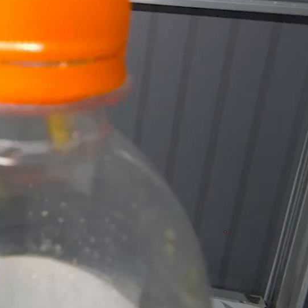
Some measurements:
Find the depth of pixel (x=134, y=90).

0.623 meters

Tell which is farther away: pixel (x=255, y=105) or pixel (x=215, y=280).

pixel (x=215, y=280)

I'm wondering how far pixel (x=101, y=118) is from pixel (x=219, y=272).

0.727 meters

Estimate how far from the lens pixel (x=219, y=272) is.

0.772 meters

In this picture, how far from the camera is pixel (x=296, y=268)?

0.742 meters

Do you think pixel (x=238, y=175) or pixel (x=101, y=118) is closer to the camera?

pixel (x=101, y=118)

